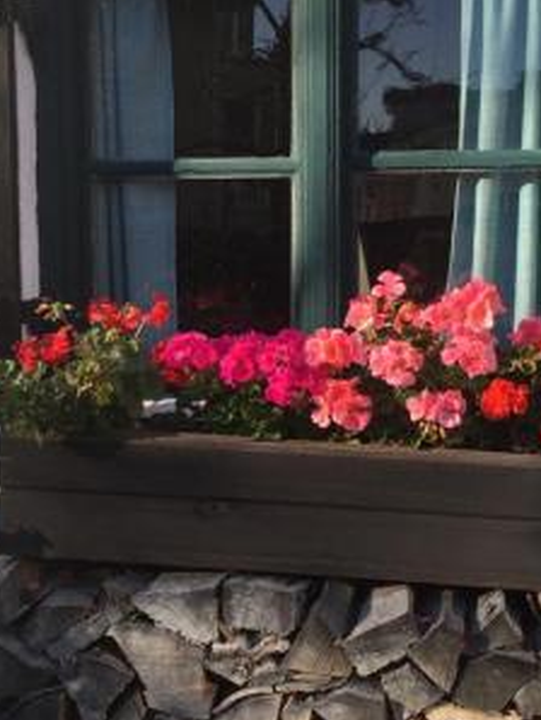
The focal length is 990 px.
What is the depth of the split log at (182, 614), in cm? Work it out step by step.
Opposite edges: (132, 603), (219, 603)
Real span: about 17.5 cm
Apparent span = 219 - 132 = 87 px
Distance = focal length * real span / apparent span = 990 * 17.5 / 87 = 199.1 cm
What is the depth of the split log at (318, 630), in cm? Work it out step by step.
Opposite edges: (326, 581), (321, 686)
Real span: about 20.4 cm
Apparent span = sqrt((326 - 321)^2 + (686 - 581)^2) = 105 px
Distance = focal length * real span / apparent span = 990 * 20.4 / 105 = 192.3 cm
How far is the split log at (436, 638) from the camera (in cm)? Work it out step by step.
Opposite edges: (457, 597), (426, 676)
Real span: about 16.3 cm
Apparent span = sqrt((457 - 426)^2 + (676 - 597)^2) = 85 px
Distance = focal length * real span / apparent span = 990 * 16.3 / 85 = 189.8 cm
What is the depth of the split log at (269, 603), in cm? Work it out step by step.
Opposite edges: (220, 603), (305, 603)
Real span: about 17.1 cm
Apparent span = 305 - 220 = 85 px
Distance = focal length * real span / apparent span = 990 * 17.1 / 85 = 199.2 cm
